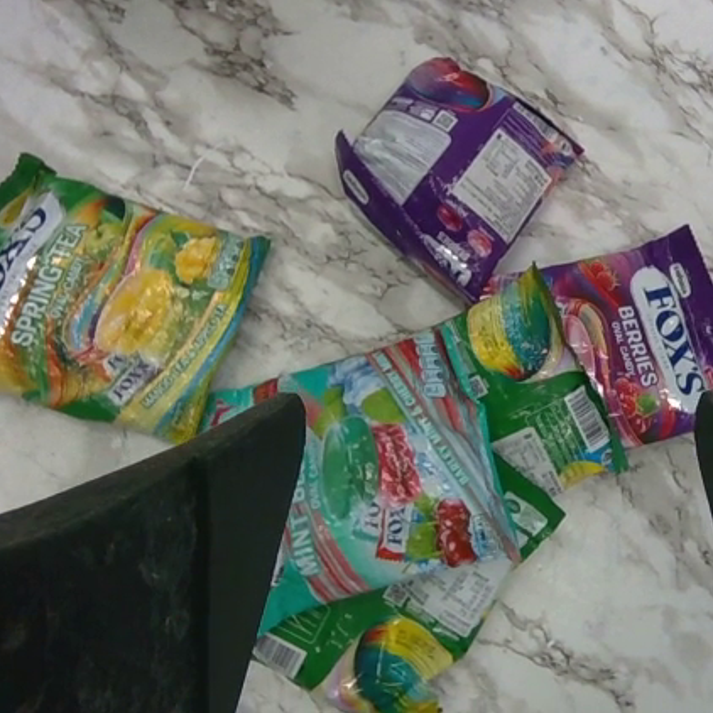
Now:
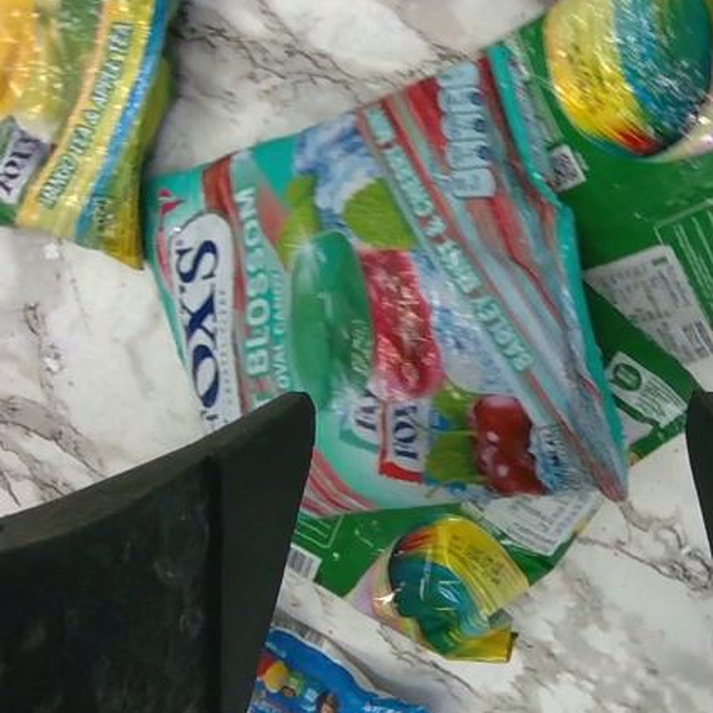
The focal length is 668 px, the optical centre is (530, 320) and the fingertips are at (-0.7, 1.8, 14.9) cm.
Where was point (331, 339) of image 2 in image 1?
[351, 475]
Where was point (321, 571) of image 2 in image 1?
[304, 665]
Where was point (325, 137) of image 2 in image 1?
[348, 367]
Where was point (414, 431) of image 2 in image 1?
[401, 525]
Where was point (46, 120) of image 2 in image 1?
[159, 355]
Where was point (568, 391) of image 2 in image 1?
[488, 496]
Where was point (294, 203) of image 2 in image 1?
[328, 402]
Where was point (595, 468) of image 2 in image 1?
[504, 539]
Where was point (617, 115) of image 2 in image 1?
[505, 360]
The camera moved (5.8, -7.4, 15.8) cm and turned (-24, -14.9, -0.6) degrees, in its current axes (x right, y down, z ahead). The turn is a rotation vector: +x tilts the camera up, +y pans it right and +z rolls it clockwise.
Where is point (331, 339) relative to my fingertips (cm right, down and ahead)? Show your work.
Match in image 1: (351, 475)
Lens distortion: small
Corrected for the turn = (351, 475) rotated by (24, 14.9, 0.6) degrees = (532, 188)
Parallax in x = 532 - 331 = 201 px
Pixels from centre = 532 - 530 = 2 px
Depth = (focal length * move right - pixels from centre * move ahead) / parallax = (668 * 5.8 - 2 * 15.8) / 201 = (3874.4 - 31.6) / 201 = 3842.8 / 201 = 19.1 cm
Right of the camera = (x - centre x) * depth / focal length = (331 - 530) * 19.1 / 668 = -5.7 cm
Down from the camera = (y - centre y) * depth / focal length = (339 - 320) * 19.1 / 668 = 0.5 cm
Offset = (right, down, depth) - fingertips = (-5.7, 0.5, 19.1) - (-0.7, 1.8, 14.9) = (-5.0, -1.3, 4.2) cm
Between the fingers? no
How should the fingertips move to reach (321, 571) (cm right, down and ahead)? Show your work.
Match in image 1: (304, 665)
Lens distortion: small
Corrected for the turn = (304, 665) rotated by (24, 14.9, 0.6) degrees = (500, 348)
Parallax in y = 348 - 571 = -223 px
Pixels from centre = 348 - 320 = 28 px
Depth = (focal length * move down - pixels from centre * move ahead) / parallax = (668 * (-7.4) - 28 * 15.8) / (-223) = (-4943.2 - 442.4) / (-223) = -5385.6 / (-223) = 24.2 cm
Right of the camera = (x - centre x) * depth / focal length = (321 - 530) * 24.2 / 668 = -7.6 cm
Down from the camera = (y - centre y) * depth / focal length = (571 - 320) * 24.2 / 668 = 9.1 cm
Offset = (right, down, depth) - fingertips = (-7.6, 9.1, 24.2) - (-0.7, 1.8, 14.9) = (-6.9, 7.3, 9.3) cm
Between the fingers? no
